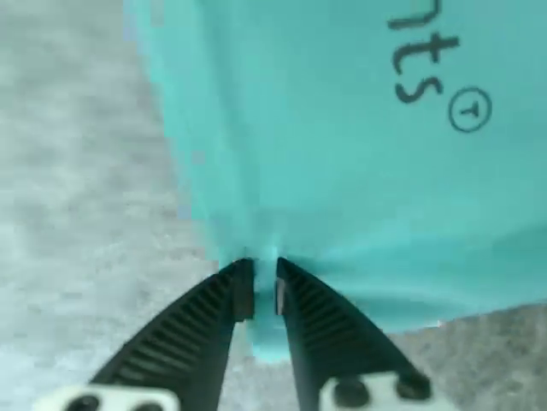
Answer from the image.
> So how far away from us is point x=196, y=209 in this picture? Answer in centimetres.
12.3 cm
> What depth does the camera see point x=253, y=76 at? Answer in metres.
0.101 m
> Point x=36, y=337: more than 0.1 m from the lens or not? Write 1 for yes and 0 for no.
1
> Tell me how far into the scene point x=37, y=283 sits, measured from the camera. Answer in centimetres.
13.5 cm
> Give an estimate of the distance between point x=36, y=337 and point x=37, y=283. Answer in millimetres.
26 mm
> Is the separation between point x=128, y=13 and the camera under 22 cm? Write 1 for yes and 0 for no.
1
